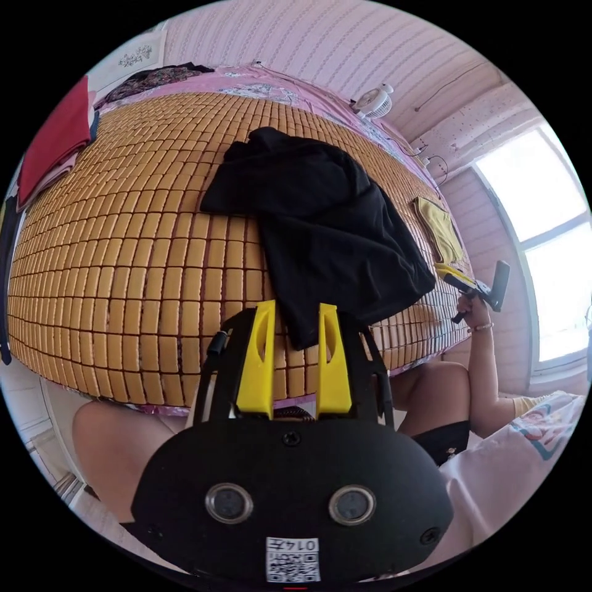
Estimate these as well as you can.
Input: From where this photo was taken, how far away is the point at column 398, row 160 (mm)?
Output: 773 millimetres.
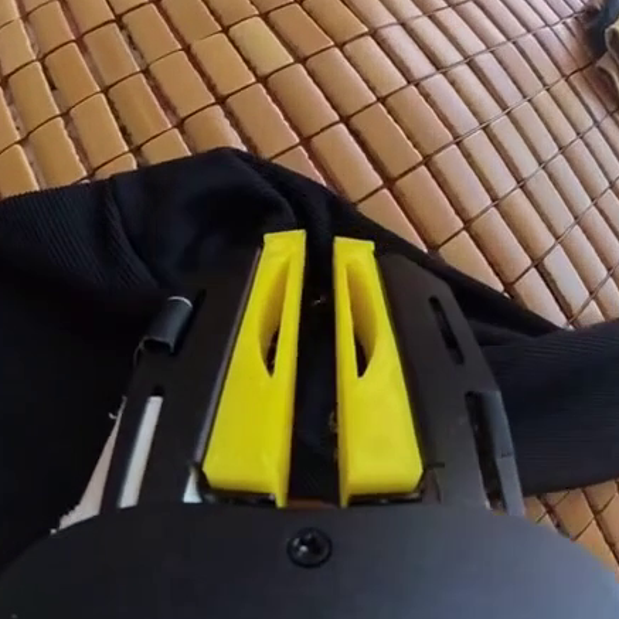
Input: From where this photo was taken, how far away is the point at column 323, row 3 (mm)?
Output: 230 millimetres.
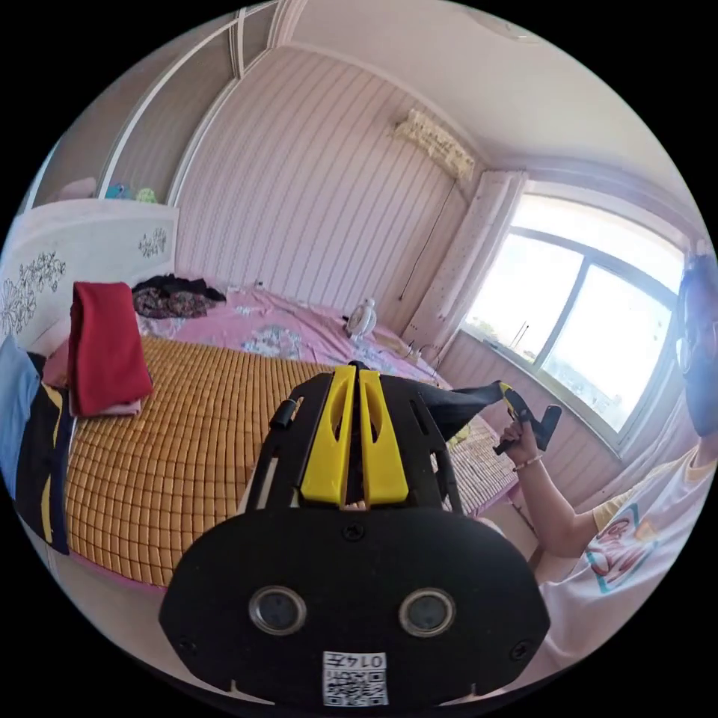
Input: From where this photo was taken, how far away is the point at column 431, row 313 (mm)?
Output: 2679 millimetres.
